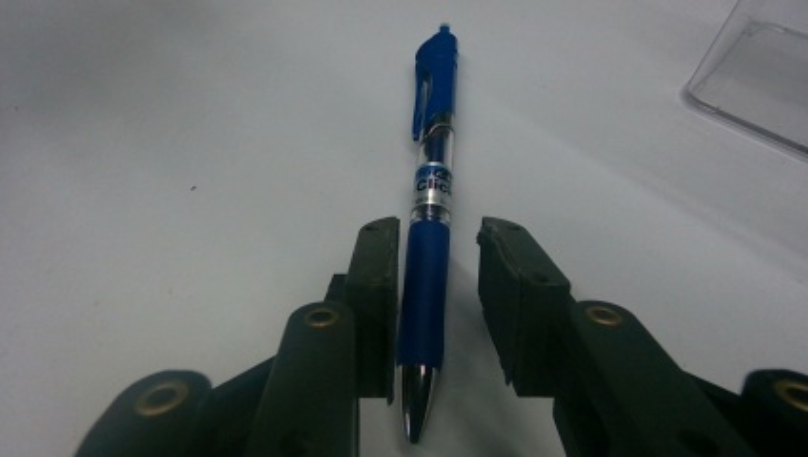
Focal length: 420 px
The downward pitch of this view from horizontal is 59 deg.
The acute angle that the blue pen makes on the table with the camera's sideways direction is 86 deg.
